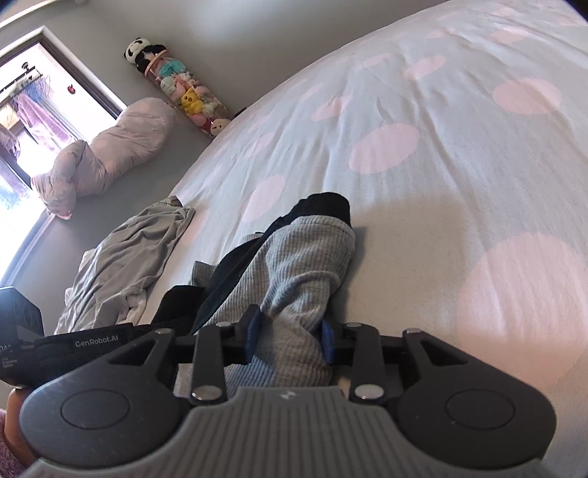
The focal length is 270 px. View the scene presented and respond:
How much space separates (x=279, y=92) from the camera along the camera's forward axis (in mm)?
759

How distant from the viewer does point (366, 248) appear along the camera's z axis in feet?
0.525

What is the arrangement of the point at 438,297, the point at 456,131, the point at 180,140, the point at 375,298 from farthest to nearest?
the point at 180,140
the point at 456,131
the point at 375,298
the point at 438,297

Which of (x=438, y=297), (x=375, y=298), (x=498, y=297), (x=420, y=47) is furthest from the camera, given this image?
(x=420, y=47)

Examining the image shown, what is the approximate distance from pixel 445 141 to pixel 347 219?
109 millimetres

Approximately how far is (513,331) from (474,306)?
0.89 inches

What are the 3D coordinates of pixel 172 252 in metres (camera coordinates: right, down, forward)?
(-0.187, 0.008, 0.411)

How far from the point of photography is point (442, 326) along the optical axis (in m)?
0.103

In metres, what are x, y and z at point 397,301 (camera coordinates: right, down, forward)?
(0.052, 0.027, 0.126)

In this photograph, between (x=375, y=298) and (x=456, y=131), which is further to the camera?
(x=456, y=131)

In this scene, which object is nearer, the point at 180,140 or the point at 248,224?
the point at 248,224

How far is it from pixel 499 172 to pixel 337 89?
1.182ft

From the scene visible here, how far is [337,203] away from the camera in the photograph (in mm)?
153

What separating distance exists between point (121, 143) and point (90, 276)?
135.8 centimetres

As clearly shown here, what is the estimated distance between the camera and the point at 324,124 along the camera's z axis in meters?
0.339

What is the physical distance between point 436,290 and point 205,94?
220.0 cm

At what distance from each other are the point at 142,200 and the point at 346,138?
1645mm

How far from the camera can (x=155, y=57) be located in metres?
1.511

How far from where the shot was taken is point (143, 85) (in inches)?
64.96

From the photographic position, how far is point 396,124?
0.751 ft

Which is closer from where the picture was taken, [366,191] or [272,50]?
[366,191]

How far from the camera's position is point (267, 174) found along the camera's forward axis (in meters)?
0.347

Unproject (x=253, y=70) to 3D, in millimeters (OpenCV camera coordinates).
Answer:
(-270, -1284, 1692)
